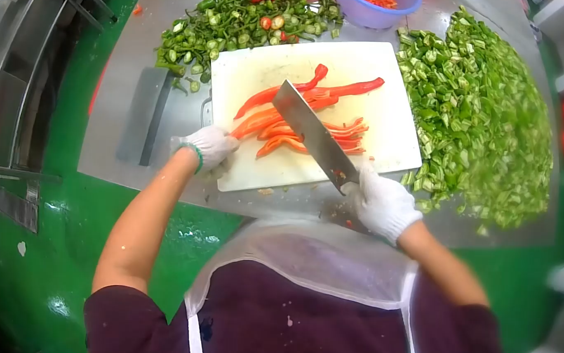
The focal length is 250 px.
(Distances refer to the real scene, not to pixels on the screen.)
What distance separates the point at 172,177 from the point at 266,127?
0.740 ft

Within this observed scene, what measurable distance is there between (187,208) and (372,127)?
47.65 inches

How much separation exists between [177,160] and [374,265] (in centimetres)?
27.9

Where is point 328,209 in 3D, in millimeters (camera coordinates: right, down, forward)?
(94, 66, 505)

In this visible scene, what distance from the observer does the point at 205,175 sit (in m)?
0.391

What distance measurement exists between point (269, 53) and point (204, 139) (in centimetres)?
27.7

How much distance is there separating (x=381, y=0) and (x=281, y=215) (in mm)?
632

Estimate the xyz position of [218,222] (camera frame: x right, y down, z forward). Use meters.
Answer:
(-0.353, 0.257, 1.367)

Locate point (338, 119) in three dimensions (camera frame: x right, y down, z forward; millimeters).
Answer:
(117, -117, 506)

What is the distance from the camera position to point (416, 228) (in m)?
0.300

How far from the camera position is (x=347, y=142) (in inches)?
18.99

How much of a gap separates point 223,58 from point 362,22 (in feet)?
1.197

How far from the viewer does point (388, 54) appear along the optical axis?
0.519 metres

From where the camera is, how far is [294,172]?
495mm

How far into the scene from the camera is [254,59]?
51.2 cm

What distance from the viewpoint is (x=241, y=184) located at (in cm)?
49.2

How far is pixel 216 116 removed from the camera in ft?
1.643

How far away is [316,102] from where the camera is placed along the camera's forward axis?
1.604 feet
